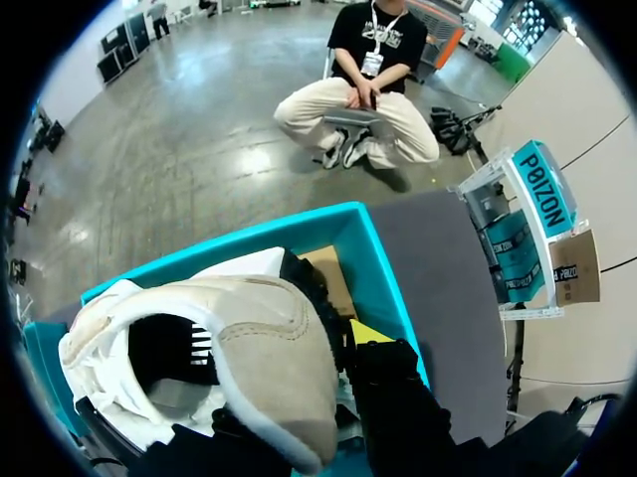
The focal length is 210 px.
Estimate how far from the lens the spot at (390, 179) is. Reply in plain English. The estimated depth of the spot at (390, 179) from the camera is 1.345 metres.
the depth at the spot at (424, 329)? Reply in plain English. From the viewpoint of this photo, the spot at (424, 329) is 0.319 metres away.
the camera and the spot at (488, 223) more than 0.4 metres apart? yes
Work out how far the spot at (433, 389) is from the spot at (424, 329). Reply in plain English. A string stretched from the spot at (433, 389) to the spot at (424, 329) would measure 0.127 metres.
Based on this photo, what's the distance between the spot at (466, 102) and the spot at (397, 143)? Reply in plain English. The distance of the spot at (466, 102) from the spot at (397, 143) is about 2.499 metres.
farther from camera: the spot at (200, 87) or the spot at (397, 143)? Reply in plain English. For the spot at (200, 87) versus the spot at (397, 143), the deeper object is the spot at (200, 87).
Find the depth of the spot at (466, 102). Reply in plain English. Seen from the camera, the spot at (466, 102) lies at a depth of 2.045 metres.
